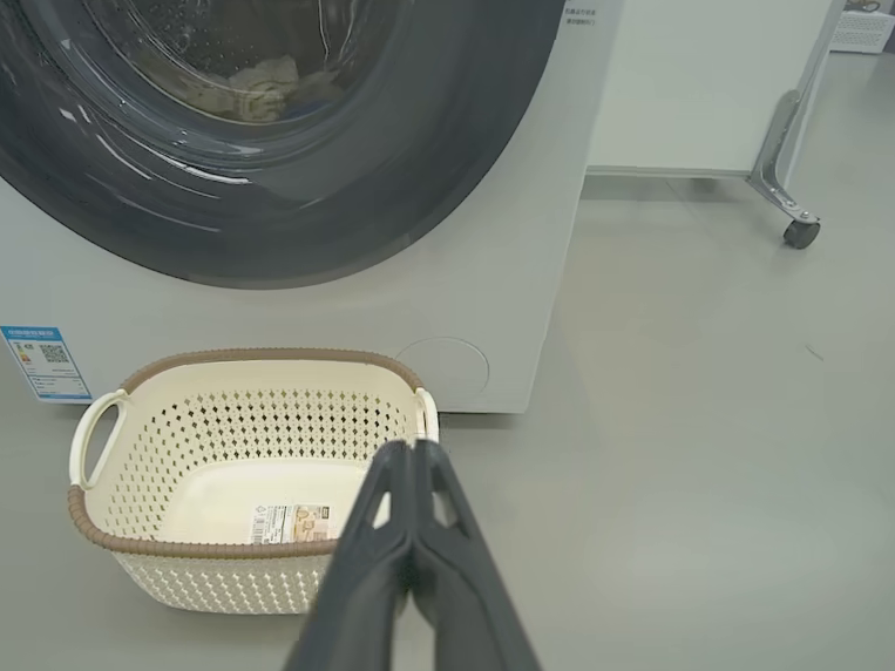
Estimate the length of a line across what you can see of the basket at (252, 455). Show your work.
Physical size: about 24.5 cm
Edge pixels: (252, 350), (252, 612)
Size in the image = 612 - 350 = 262 px
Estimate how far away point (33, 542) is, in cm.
56.2
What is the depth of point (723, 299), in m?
0.920
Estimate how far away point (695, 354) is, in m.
0.809
